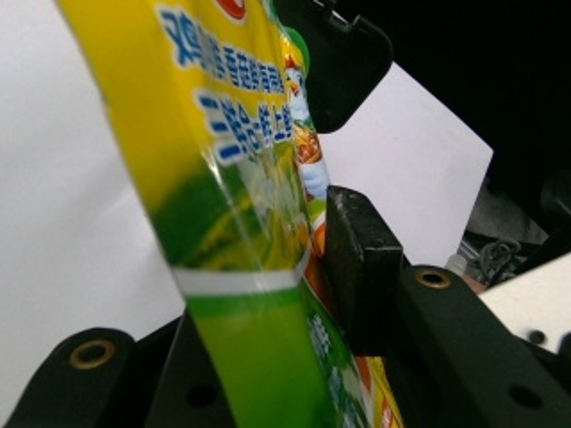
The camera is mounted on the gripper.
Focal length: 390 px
From where the camera sits, does the spot at x=454, y=175 lie nearer than the spot at x=72, y=168?
nope

Tell me the distance from the viewpoint to the spot at x=463, y=189. Give it in m. Use a full sentence.
From the lens, the spot at x=463, y=189 is about 0.452 metres away.

If I'm looking through this camera, how far away is the spot at x=40, y=291, in m? Use a full sentence.
The range from the camera to the spot at x=40, y=291 is 0.221 metres.

What is the distance between the camera and the spot at x=154, y=264, in m? Use a full sentence.
The range from the camera to the spot at x=154, y=264 is 0.259 metres.

Depth of the spot at x=323, y=107 from the viewer, in m? Use a full sentence.
The spot at x=323, y=107 sits 0.238 metres from the camera.

